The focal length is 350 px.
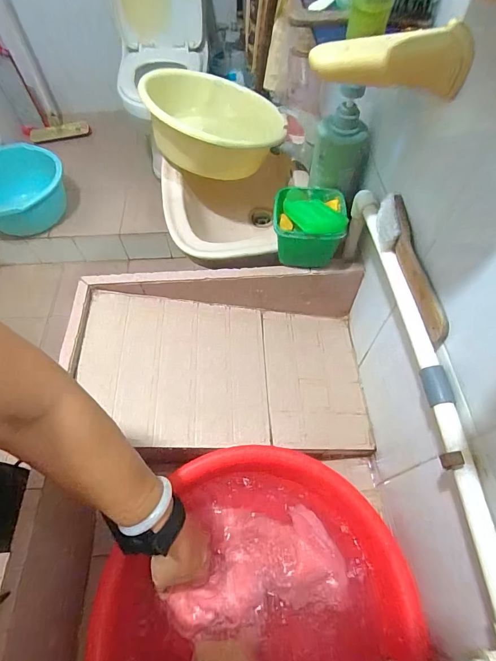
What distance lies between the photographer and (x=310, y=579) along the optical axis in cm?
48.3

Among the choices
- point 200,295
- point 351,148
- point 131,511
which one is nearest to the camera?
point 131,511

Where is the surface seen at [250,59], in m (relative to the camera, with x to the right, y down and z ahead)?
(0.009, -0.965, 1.261)

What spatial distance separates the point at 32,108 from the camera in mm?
1786

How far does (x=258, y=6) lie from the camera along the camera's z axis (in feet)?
3.668

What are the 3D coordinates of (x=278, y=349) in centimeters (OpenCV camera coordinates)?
(5.7, 3.6, 65.5)

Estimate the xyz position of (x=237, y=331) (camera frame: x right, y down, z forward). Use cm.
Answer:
(-1.9, 0.2, 65.2)

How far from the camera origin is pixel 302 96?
0.777 metres

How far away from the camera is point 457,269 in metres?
0.350

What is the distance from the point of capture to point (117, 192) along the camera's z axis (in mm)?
1741

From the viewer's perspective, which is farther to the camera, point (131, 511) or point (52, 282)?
point (52, 282)

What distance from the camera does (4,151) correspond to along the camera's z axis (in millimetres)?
1520

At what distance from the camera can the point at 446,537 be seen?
1.560 feet

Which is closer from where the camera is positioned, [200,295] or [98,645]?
[98,645]

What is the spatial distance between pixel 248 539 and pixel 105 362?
339mm

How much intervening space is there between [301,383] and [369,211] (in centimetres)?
30.2

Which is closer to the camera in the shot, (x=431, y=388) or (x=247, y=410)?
(x=431, y=388)

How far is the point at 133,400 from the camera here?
0.537m

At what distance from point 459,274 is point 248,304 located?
1.249 ft

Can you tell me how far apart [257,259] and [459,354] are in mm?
363

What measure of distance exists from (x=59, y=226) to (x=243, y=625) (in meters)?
1.584

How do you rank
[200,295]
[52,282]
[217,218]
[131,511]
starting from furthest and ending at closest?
[52,282] > [217,218] > [200,295] > [131,511]

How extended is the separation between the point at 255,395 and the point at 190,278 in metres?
0.227
